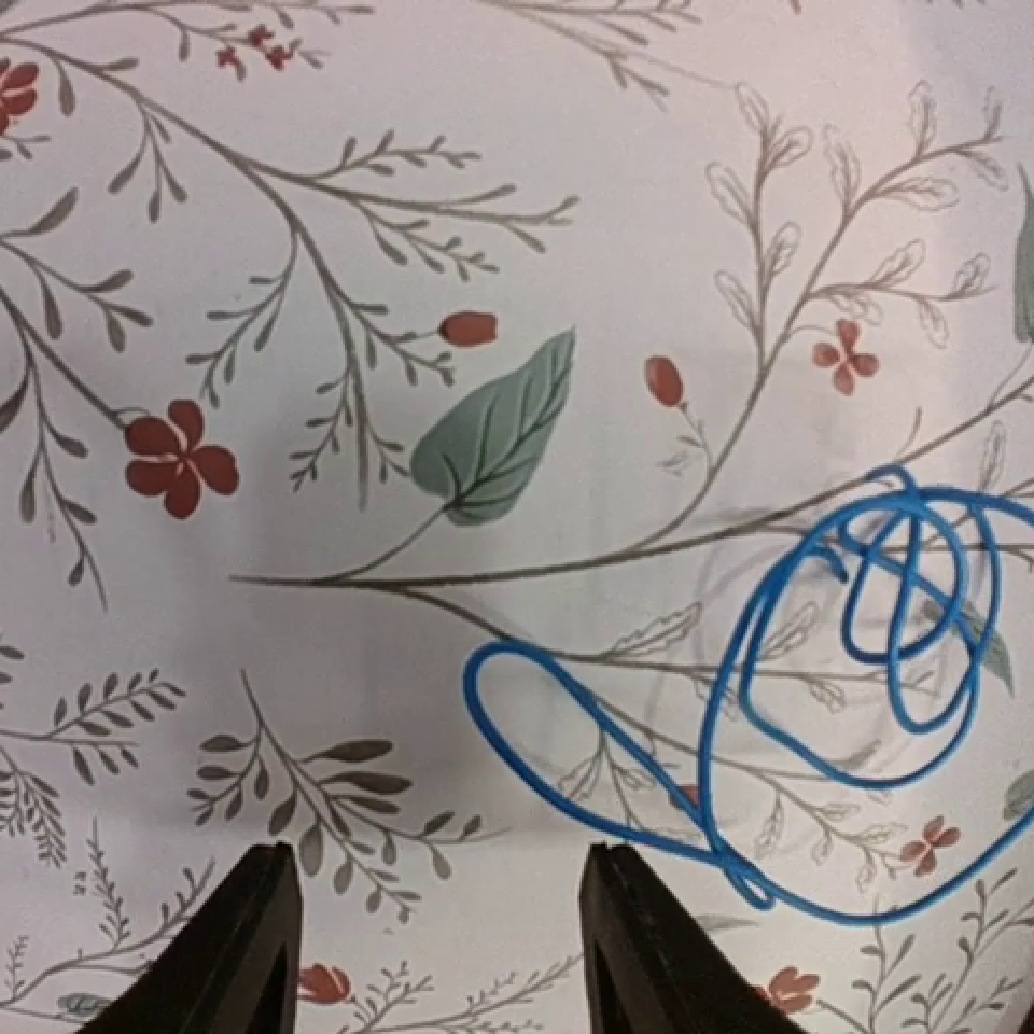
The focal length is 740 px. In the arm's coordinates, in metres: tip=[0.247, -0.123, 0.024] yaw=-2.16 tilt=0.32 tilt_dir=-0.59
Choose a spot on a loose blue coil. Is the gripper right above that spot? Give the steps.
Loose blue coil: pixel (877, 690)
Where the gripper would land: (442, 797)
Offset right in the image ≈ 0.079 m
Offset up in the image ≈ 0.015 m
Image right, in the arm's axes = (cos(yaw), sin(yaw)) = (cos(-2.16), sin(-2.16)) = (-0.556, -0.831)
Image up, in the arm's axes = (-sin(yaw), cos(yaw)) = (0.831, -0.556)
Move = offset right × image right + offset up × image up = 0.079 × (-0.556, -0.831) + 0.015 × (0.831, -0.556) = (-0.031, -0.074) m
Target = tip + move = (0.247, -0.123) + (-0.031, -0.074) = (0.216, -0.197) m
Length of the move = √((-0.031)² + (-0.074)²) = 0.080 m
Lined up (within 0.02 m)? 0.080 ≥ 0.02, so no
